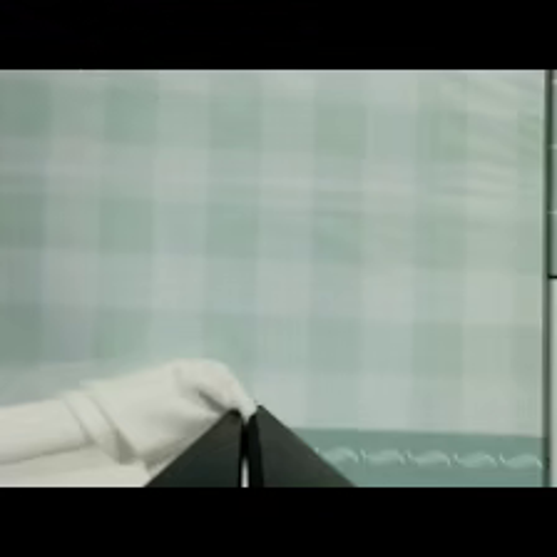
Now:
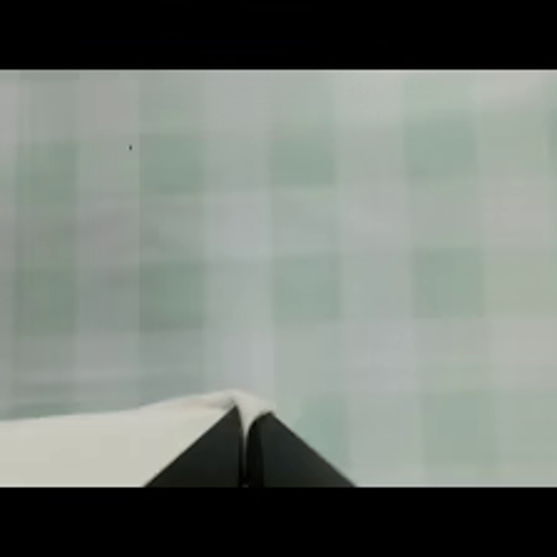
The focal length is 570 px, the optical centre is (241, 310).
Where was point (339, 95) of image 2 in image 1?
out of view
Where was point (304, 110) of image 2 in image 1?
out of view
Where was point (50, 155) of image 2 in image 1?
out of view
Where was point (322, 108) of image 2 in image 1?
out of view
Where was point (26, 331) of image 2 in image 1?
out of view
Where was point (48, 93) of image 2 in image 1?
out of view
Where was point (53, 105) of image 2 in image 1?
out of view
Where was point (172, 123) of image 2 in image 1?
out of view
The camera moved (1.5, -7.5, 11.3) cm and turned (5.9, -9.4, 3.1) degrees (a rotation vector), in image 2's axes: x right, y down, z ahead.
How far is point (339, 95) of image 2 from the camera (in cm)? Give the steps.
In image 1: out of view, so can't triangulate
Depth ≈ 33.6 cm
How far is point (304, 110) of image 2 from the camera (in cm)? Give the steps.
In image 1: out of view, so can't triangulate
Depth ≈ 33.7 cm
